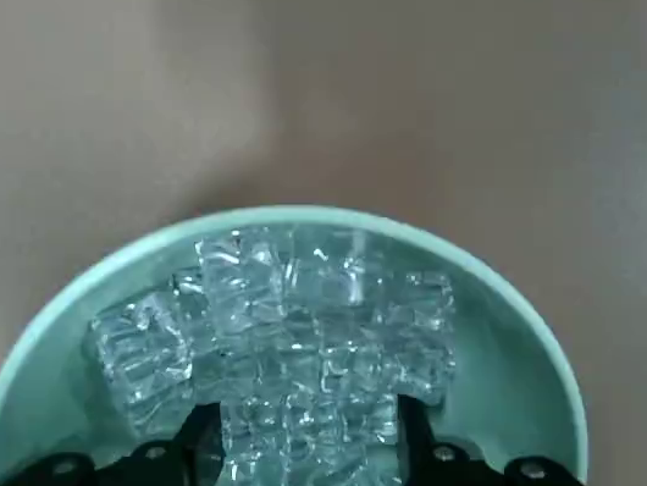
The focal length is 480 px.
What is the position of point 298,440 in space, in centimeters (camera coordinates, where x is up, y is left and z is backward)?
(-5.9, 0.7, -13.9)

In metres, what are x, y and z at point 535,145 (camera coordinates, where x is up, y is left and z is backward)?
(0.030, -0.066, -0.146)

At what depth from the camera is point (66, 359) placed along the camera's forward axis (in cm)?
11.6

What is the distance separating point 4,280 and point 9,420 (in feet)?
0.210

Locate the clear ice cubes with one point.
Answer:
(303, 351)

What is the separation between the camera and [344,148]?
14.3 centimetres

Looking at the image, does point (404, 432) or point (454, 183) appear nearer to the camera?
point (404, 432)

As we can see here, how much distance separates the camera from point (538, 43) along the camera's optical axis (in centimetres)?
13.9

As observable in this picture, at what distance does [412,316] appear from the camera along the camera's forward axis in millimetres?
132

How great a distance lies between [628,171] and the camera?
5.87 inches

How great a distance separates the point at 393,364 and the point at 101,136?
0.353 ft

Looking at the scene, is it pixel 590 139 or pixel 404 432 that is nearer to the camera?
pixel 404 432

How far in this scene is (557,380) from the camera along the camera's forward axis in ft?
0.354

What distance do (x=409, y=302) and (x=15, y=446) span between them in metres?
0.099

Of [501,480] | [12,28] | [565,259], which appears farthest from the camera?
[565,259]

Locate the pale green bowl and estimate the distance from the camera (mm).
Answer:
(23,374), 99 mm

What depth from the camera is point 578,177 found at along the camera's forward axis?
0.149m

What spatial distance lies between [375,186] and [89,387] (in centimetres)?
9.8

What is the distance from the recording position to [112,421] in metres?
0.134
